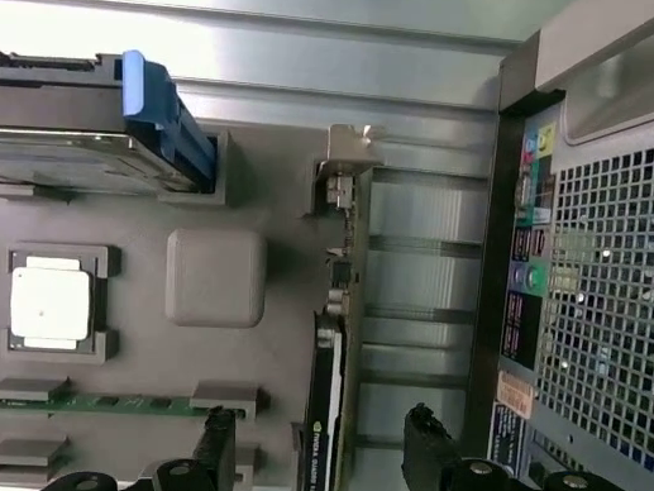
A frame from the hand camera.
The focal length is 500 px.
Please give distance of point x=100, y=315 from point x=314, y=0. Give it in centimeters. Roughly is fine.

I get 22 centimeters.

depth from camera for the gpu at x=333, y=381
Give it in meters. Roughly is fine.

Roughly 0.21 meters from the viewpoint.

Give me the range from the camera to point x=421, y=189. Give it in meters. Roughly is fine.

Around 0.30 meters.

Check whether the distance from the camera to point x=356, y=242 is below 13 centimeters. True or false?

false

